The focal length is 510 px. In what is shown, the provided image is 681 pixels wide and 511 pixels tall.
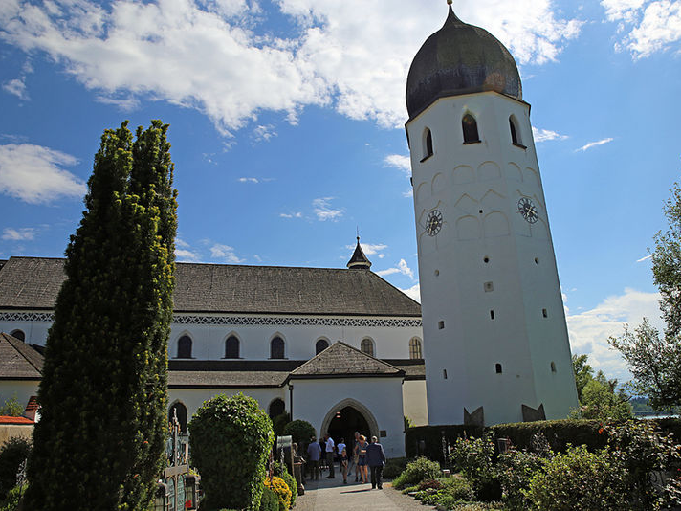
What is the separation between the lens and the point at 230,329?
3224cm

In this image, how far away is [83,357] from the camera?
25.1ft

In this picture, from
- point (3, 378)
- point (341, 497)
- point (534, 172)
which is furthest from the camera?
point (534, 172)

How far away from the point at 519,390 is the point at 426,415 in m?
8.58

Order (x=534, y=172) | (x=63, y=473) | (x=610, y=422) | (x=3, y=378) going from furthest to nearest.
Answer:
1. (x=534, y=172)
2. (x=3, y=378)
3. (x=610, y=422)
4. (x=63, y=473)

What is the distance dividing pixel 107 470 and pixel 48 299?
88.1 ft

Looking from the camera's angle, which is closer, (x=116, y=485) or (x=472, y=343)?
(x=116, y=485)

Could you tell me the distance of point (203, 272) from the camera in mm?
35382

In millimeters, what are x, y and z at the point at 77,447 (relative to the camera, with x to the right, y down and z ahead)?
(-3711, 2715, 7266)

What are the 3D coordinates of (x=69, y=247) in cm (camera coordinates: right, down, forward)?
(-441, -13, 836)

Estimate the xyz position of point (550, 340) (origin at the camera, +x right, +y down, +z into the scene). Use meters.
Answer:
(10.31, 4.16, 24.54)

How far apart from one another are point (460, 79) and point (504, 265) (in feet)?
35.2

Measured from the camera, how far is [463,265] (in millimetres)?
25689

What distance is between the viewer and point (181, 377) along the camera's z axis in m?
28.2

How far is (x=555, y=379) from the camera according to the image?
24.0m

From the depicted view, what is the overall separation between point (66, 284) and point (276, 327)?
25.2 meters

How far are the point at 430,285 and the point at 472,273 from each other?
2725 mm

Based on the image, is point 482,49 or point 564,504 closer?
point 564,504

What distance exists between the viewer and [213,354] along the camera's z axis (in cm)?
3152

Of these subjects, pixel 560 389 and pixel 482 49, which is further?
pixel 482 49

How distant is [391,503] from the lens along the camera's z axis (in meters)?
13.2

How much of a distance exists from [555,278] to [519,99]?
10.4 m

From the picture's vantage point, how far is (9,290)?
1195 inches
